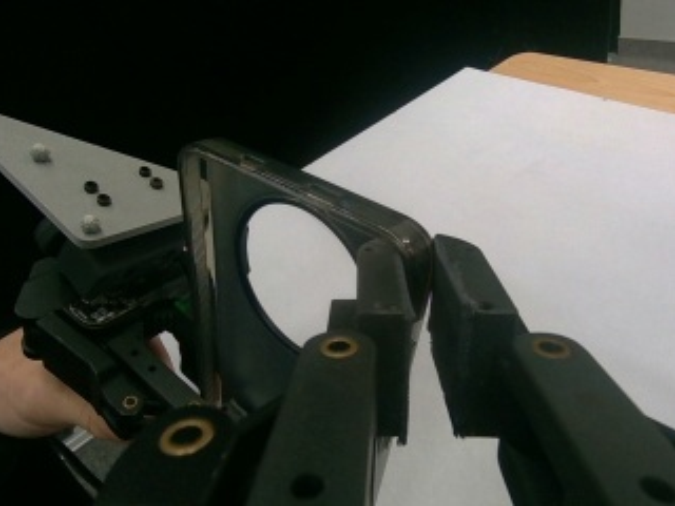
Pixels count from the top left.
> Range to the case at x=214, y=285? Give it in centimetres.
roughly 15.7 cm
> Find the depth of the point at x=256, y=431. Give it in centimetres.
roughly 6.1 cm
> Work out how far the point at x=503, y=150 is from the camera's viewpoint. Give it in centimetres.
roughly 43.2 cm
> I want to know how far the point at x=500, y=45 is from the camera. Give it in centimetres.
roughly 142.4 cm
